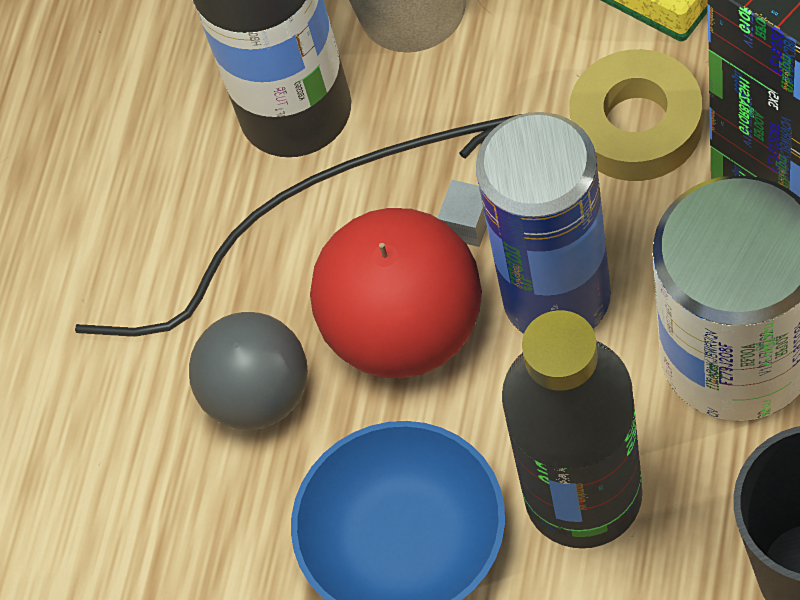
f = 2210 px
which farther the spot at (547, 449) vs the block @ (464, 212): The block @ (464, 212)
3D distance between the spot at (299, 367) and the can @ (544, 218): 15.4 cm
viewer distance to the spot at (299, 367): 104.1 cm
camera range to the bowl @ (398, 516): 103.6 cm
